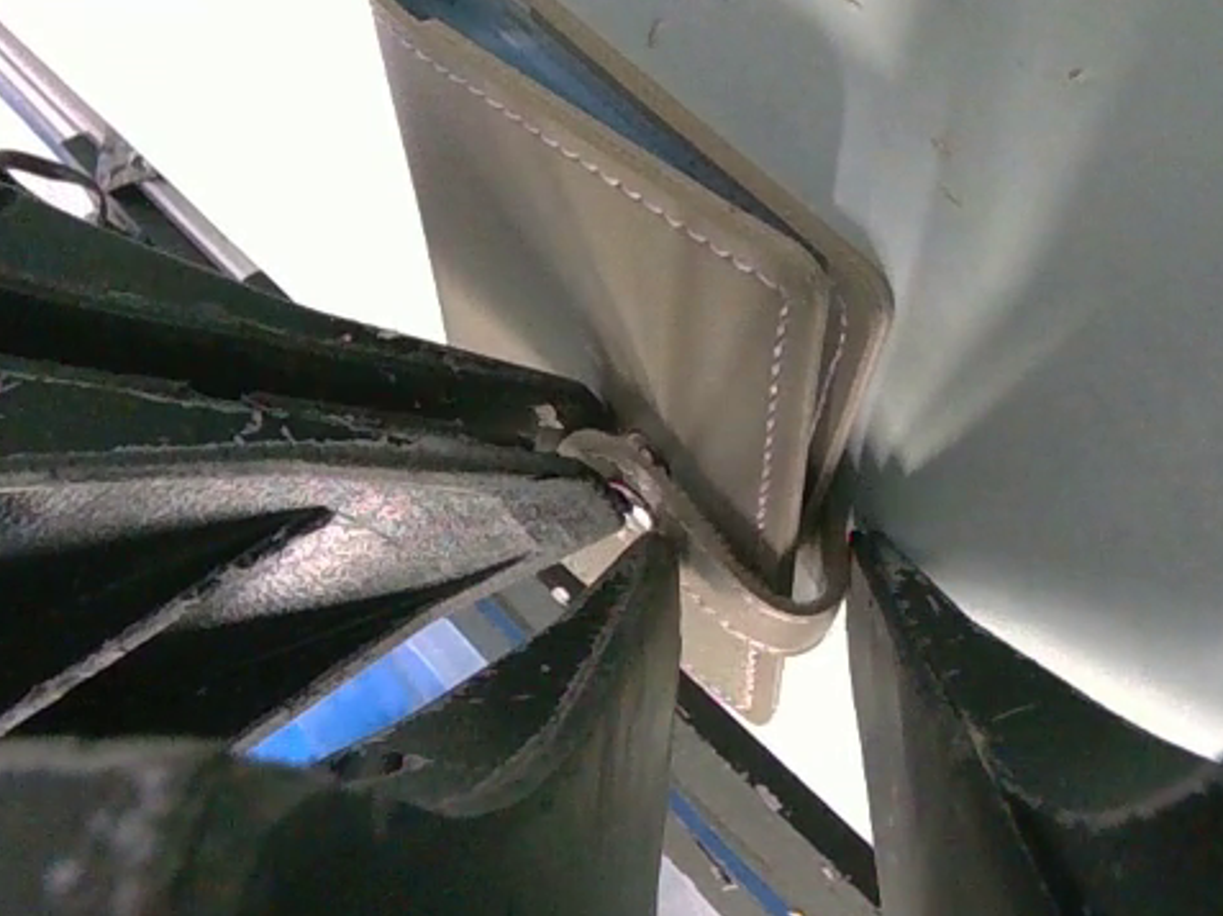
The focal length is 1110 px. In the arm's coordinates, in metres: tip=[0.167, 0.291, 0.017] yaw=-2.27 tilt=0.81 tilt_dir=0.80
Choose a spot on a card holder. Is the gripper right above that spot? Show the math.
Card holder: pixel (644, 275)
Where the gripper would land: (766, 549)
Offset right in the image ~ -0.016 m
Offset up in the image ~ 0.040 m
Image right, in the arm's axes = (cos(yaw), sin(yaw)) = (cos(-2.27), sin(-2.27)) = (-0.644, -0.765)
Image up, in the arm's axes = (-sin(yaw), cos(yaw)) = (0.765, -0.644)
Move = offset right * image right + offset up * image up = -0.016 * (-0.644, -0.765) + 0.040 * (0.765, -0.644) = (0.041, -0.014) m
Goal = tip + move = (0.167, 0.291) + (0.041, -0.014) = (0.208, 0.277) m
Length of the move = sqrt(0.041**2 + (-0.014)**2) = 0.043 m
Lined up (within 0.02 m)? 0.043 >= 0.02, so no
